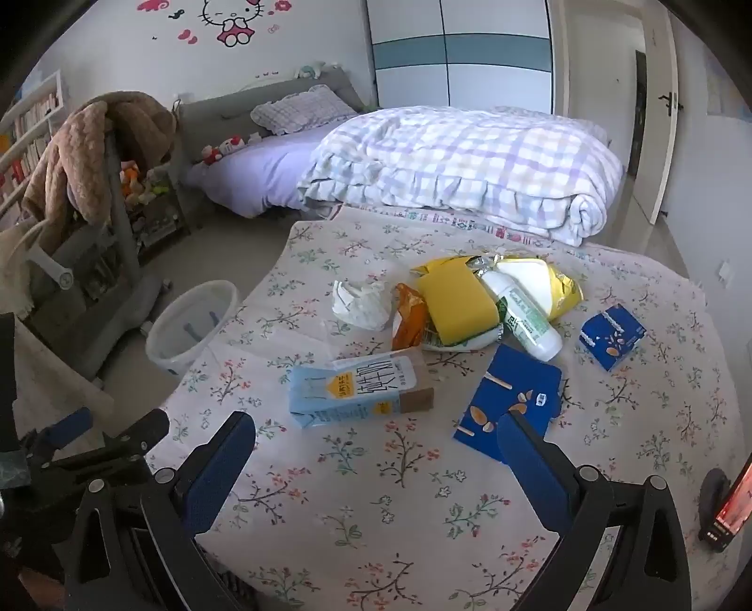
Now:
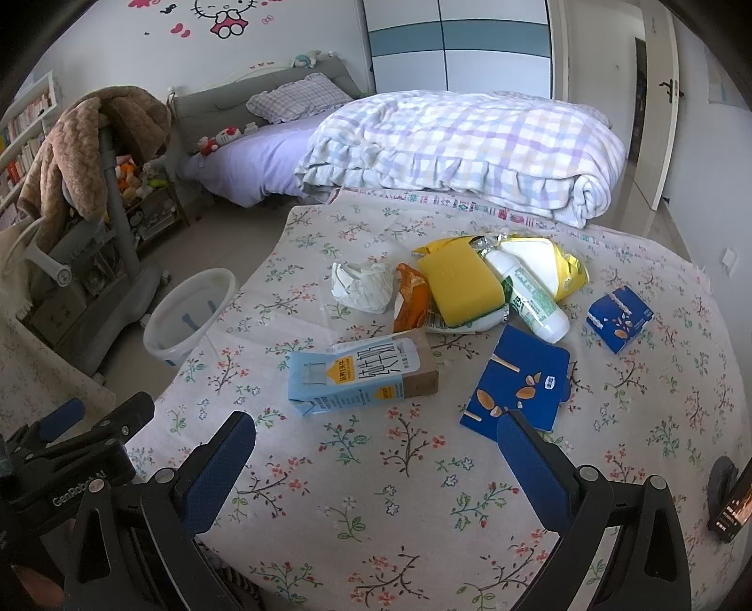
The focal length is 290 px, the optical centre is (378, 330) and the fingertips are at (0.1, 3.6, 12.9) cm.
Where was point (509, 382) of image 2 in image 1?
[502, 399]
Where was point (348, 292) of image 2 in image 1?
[348, 309]
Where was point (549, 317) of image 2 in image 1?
[542, 335]
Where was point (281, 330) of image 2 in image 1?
[282, 344]
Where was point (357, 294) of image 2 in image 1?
[357, 312]
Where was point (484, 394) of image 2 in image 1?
[477, 410]
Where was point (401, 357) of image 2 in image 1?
[398, 374]
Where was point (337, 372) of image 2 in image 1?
[336, 387]
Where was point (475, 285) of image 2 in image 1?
[471, 305]
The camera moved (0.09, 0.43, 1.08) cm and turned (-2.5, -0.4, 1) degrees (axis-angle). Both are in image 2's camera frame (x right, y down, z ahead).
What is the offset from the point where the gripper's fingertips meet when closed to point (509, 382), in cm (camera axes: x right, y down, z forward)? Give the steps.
In image 1: (502, 399)
Lens distortion: small
Corrected for the turn = (502, 399) rotated by (2.5, 0.4, -1) degrees = (504, 384)
Shift in x = 504 - 509 = -5 px, too small to triangulate
Depth by eye ≈ 21.5 cm
Right of the camera ≈ 10.6 cm
Down from the camera ≈ 4.2 cm
Offset = (right, down, depth) - fingertips = (10.6, 4.2, 21.5) - (0.1, 3.6, 12.9) = (10.5, 0.6, 8.6) cm
Would closing now pinch that exact spot? no
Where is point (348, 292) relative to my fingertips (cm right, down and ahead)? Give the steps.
In image 1: (348, 309)
Lens distortion: small
Corrected for the turn = (348, 309) rotated by (2.5, 0.4, -1) degrees = (349, 297)
Shift in y = 297 - 292 = 5 px, too small to triangulate
Depth by eye ≈ 29.5 cm
Right of the camera = (x - centre x) * depth / focal length = (348 - 378) * 29.5 / 290 = -3.1 cm
Down from the camera = (y - centre y) * depth / focal length = (292 - 330) * 29.5 / 290 = -3.9 cm
Offset = (right, down, depth) - fingertips = (-3.1, -3.9, 29.5) - (0.1, 3.6, 12.9) = (-3.2, -7.5, 16.6) cm
Would closing now pinch that exact spot? no
